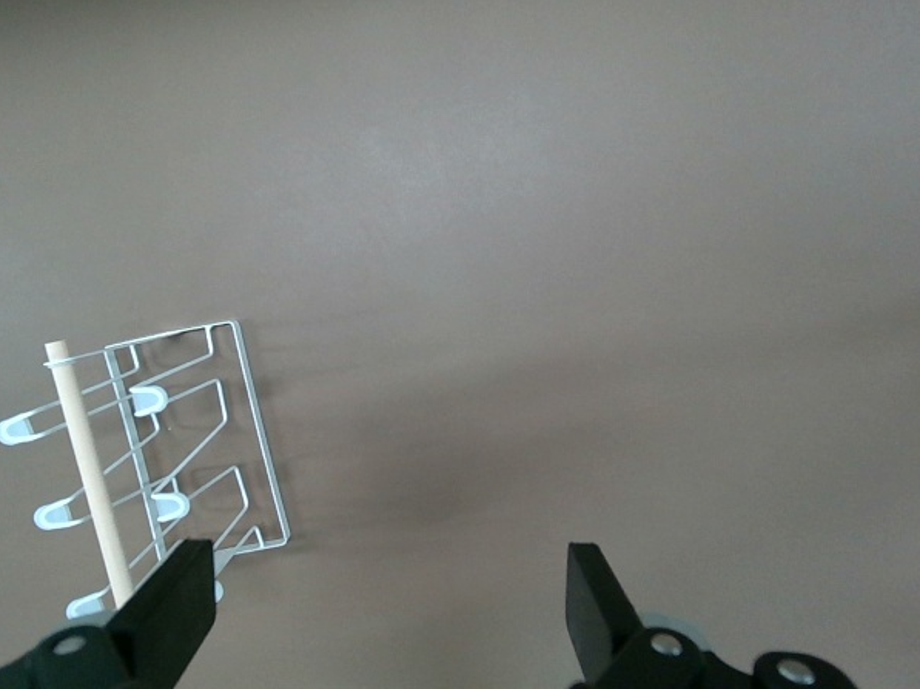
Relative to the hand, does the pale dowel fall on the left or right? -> Left.
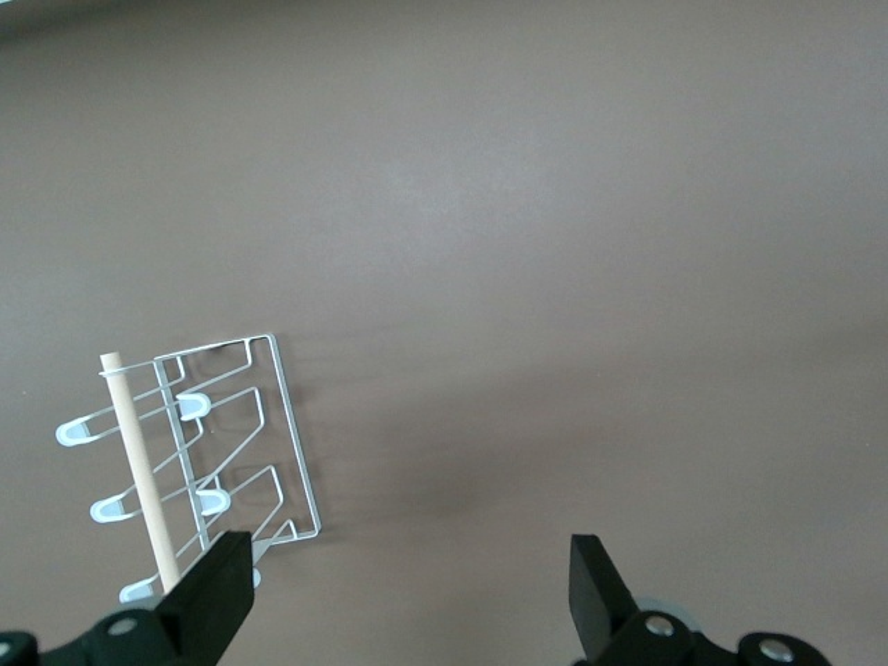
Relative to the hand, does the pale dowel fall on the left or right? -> Left.
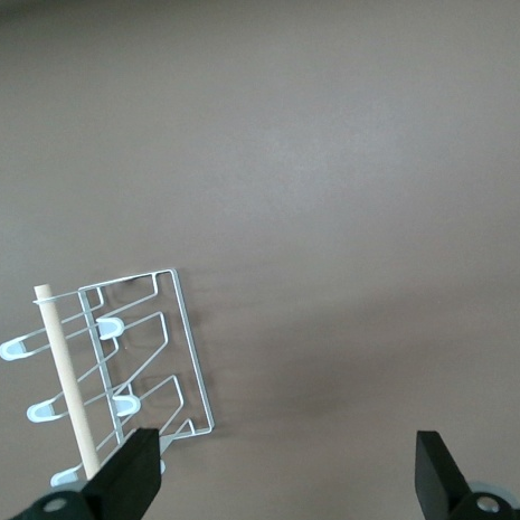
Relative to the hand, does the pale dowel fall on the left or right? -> Left.
